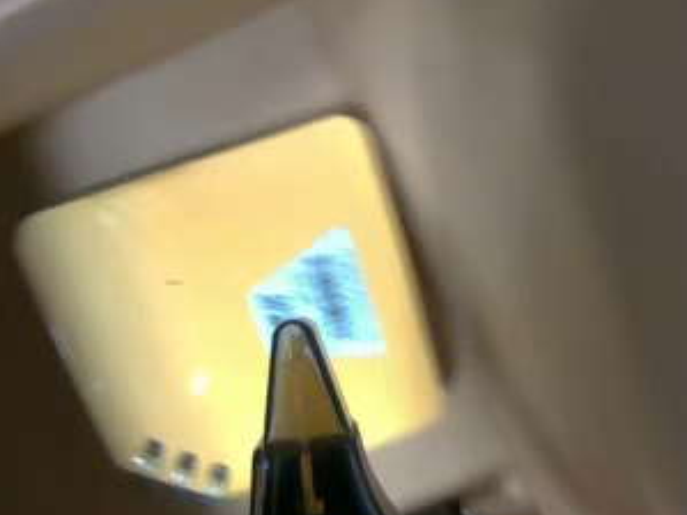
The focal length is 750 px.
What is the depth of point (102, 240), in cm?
16.0
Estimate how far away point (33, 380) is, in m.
0.179
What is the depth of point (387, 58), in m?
0.174
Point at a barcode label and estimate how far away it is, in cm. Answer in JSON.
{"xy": [318, 290], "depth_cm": 17.3}
